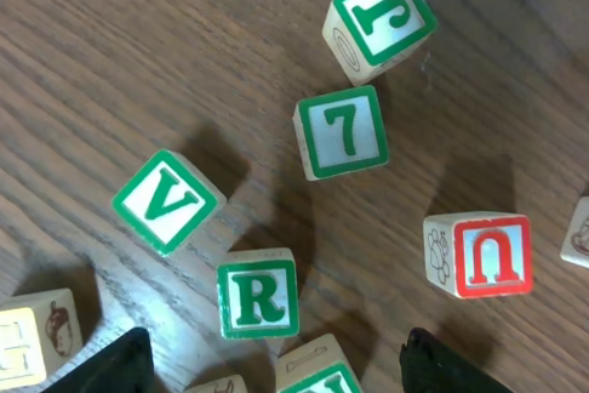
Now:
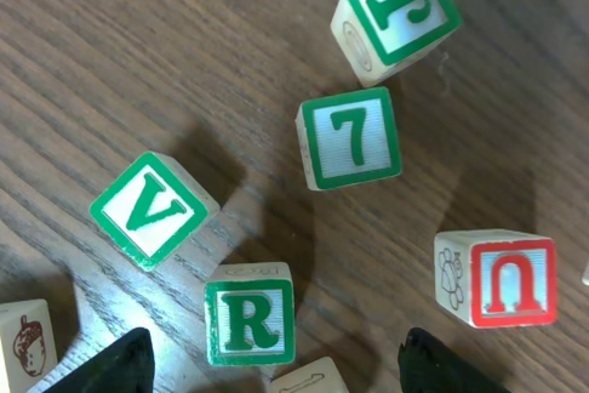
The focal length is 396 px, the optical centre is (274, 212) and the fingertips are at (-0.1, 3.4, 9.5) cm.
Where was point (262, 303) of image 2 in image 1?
[268, 281]
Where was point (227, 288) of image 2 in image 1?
[236, 269]
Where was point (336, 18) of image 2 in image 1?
[326, 25]
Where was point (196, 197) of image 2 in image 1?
[207, 188]
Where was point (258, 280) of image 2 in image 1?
[264, 261]
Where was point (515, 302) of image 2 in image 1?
[495, 274]
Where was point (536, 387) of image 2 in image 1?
[522, 356]
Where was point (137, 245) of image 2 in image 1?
[155, 233]
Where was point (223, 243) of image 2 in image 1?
[231, 232]
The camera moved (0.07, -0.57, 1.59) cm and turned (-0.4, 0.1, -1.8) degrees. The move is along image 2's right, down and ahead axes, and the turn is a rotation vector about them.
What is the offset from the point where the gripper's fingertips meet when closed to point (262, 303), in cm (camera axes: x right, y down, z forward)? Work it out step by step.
Match in image 1: (268, 281)
Lens distortion: small
Without the rotation = (268, 281) rotated by (0.4, -0.1, 1.8) degrees = (265, 278)
Parallax in y = 278 - 303 = -25 px
Pixels from centre = 278 - 212 = 66 px
Depth = (focal length * move down - pixels from centre * move ahead) / parallax = (396 * (-0.57) - 66 * 1.59) / (-25) = (-225.72 - 104.94) / (-25) = -330.66 / (-25) = 13.2 cm
Right of the camera = (x - centre x) * depth / focal length = (262 - 274) * 13.2 / 396 = -0.4 cm
Down from the camera = (y - centre y) * depth / focal length = (303 - 212) * 13.2 / 396 = 3.0 cm
From the fingertips = (right, down, depth) - fingertips = (-0.4, 3.0, 13.2) - (-0.1, 3.4, 9.5) = (-0.3, -0.4, 3.7) cm
Between the fingers? no
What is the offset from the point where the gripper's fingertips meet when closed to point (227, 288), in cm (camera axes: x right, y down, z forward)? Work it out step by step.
Match in image 1: (236, 269)
Lens distortion: small
Without the rotation = (236, 269) rotated by (0.4, -0.1, 1.8) degrees = (234, 265)
Parallax in y = 265 - 288 = -23 px
Pixels from centre = 265 - 212 = 53 px
Depth = (focal length * move down - pixels from centre * move ahead) / parallax = (396 * (-0.57) - 53 * 1.59) / (-23) = (-225.72 - 84.27) / (-23) = -309.99 / (-23) = 13.5 cm
Right of the camera = (x - centre x) * depth / focal length = (227 - 274) * 13.5 / 396 = -1.6 cm
Down from the camera = (y - centre y) * depth / focal length = (288 - 212) * 13.5 / 396 = 2.6 cm
From the fingertips = (right, down, depth) - fingertips = (-1.6, 2.6, 13.5) - (-0.1, 3.4, 9.5) = (-1.5, -0.8, 4.0) cm
Between the fingers? no
